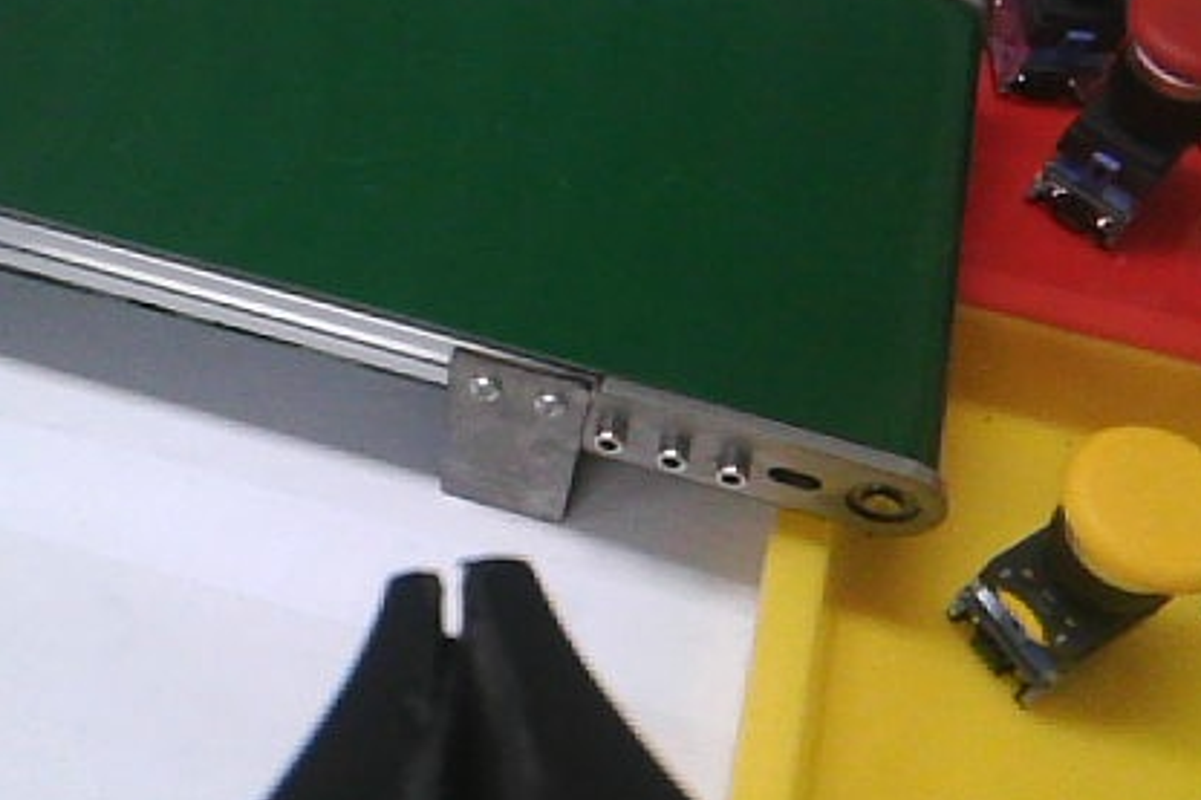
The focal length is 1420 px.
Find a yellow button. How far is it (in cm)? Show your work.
Location: (1153, 503)
Edges: (1154, 428), (1154, 593)
Apparent span = 593 - 428 = 165 px
Real span ≈ 3.6 cm
Depth = focal length * real span / apparent span = 1420 * 3.6 / 165 = 31.0 cm
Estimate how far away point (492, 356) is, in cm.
32.4
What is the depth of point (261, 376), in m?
0.397
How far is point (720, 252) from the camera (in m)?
0.341
